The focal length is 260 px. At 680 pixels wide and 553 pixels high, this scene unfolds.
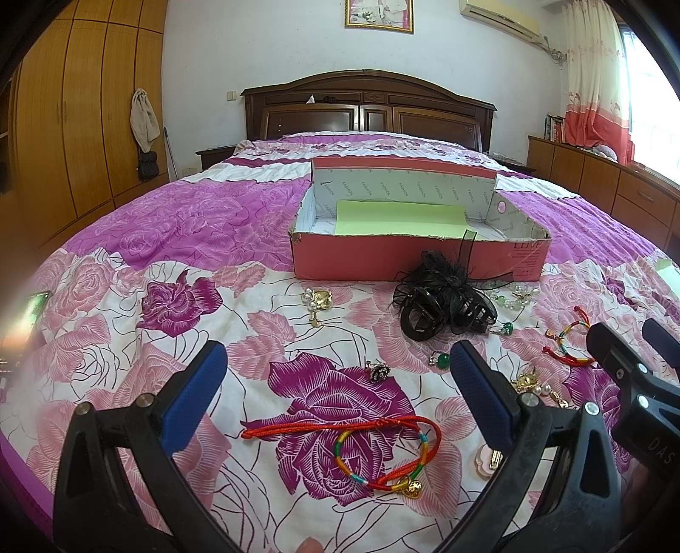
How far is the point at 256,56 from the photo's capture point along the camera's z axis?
148.0 cm

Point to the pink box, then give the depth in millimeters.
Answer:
[383, 260], 219 millimeters

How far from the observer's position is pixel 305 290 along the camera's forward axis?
0.218 metres

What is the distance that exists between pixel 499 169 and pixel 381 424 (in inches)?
53.16

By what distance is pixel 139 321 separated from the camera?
0.516ft

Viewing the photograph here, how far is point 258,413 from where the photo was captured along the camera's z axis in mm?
122

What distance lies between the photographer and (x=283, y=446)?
10.7cm

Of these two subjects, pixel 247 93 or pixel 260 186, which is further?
pixel 247 93

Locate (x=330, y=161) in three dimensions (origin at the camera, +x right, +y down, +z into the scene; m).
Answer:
(-0.007, -0.144, 0.321)

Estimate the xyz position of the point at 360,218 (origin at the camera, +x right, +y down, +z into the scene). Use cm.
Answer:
(3.4, -7.4, 35.4)

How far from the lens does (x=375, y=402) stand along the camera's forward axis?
13.4 centimetres

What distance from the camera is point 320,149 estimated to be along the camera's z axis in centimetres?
120.7

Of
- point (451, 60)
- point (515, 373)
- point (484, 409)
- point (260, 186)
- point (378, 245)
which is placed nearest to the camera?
point (484, 409)

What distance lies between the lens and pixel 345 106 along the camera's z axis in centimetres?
165.7

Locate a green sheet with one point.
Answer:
[400,219]

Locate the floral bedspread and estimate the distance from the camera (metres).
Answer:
(128,323), 0.167 metres

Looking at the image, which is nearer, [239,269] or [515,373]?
[515,373]

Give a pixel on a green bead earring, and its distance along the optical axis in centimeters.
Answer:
(442, 360), 15.4 centimeters

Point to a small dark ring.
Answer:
(377, 370)

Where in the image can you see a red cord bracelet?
[383,451]

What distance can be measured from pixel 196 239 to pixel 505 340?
0.347 meters

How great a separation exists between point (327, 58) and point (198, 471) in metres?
2.232

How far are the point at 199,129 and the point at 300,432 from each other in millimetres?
2426
